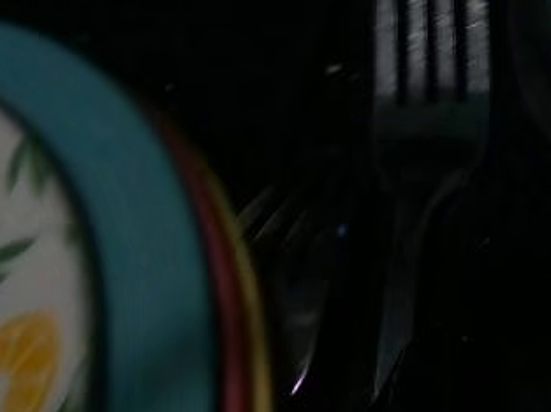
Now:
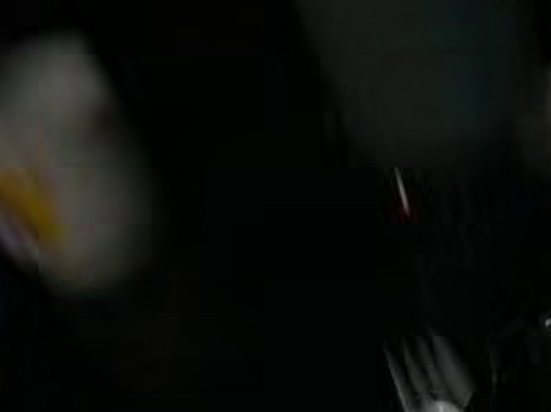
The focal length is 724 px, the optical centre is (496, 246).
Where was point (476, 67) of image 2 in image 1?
out of view
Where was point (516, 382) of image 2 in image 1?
on the gripper
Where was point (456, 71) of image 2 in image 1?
out of view
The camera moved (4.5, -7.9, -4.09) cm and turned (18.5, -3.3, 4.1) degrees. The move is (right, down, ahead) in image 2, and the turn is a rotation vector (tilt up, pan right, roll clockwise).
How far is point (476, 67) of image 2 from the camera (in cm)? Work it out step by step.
In image 1: out of view, so can't triangulate
Depth ≈ 35.8 cm
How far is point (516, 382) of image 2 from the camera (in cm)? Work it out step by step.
In image 1: it moves with the camera, so can't triangulate
Depth ≈ 8.9 cm
